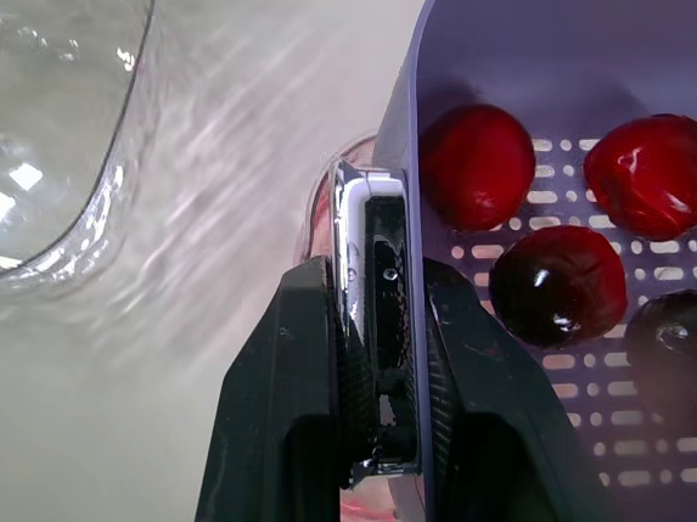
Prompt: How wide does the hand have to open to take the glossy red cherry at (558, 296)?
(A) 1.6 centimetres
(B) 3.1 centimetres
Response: B

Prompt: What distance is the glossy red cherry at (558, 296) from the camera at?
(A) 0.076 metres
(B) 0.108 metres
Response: B

